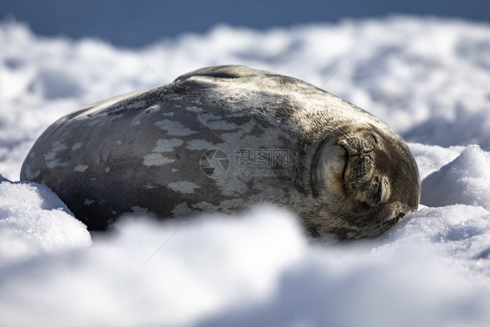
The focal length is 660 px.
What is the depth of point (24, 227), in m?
2.197
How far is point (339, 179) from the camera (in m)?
2.433
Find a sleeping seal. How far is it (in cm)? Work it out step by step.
Pixel: (228, 154)
Opposite edges: (32, 148), (413, 162)
Size in the image = sqrt((413 - 32)^2 + (162 - 148)^2) = 381 px
True size: about 145.0 cm
Distance from the camera = focal length * true size / size in the image = 660 * 145.0 / 381 = 251.2 cm
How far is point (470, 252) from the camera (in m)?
2.140
